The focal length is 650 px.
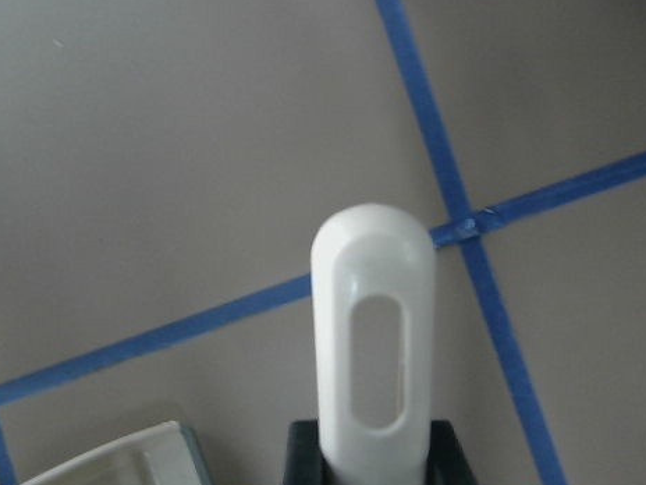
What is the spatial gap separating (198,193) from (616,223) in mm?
183

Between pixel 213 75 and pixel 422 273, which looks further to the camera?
pixel 213 75

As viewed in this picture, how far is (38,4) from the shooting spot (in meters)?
0.317

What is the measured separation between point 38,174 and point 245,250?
0.366 ft

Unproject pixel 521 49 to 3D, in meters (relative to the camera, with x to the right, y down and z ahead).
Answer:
(0.085, -0.083, 0.276)

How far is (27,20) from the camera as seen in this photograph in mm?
318

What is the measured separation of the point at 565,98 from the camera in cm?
27.3

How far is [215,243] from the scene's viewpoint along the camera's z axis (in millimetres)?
298

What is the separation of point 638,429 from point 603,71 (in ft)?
0.488

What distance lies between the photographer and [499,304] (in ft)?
0.904

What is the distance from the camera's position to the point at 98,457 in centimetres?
30.6

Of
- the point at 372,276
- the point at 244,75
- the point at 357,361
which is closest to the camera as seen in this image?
the point at 372,276

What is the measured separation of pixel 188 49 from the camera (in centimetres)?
30.3

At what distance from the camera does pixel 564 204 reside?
27.2 centimetres

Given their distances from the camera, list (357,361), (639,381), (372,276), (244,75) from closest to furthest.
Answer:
(372,276)
(357,361)
(639,381)
(244,75)

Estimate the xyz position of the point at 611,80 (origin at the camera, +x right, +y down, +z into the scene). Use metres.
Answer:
(0.121, -0.068, 0.270)

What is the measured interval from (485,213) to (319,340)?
15.7 cm

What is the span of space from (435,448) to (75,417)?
0.220 metres

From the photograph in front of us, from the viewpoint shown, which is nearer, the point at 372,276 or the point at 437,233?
the point at 372,276

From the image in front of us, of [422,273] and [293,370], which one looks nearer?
[422,273]

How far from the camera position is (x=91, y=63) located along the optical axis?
31.1 cm

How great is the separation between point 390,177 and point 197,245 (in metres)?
0.094

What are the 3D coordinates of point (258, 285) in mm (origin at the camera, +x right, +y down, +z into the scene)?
(-29, 19, 294)
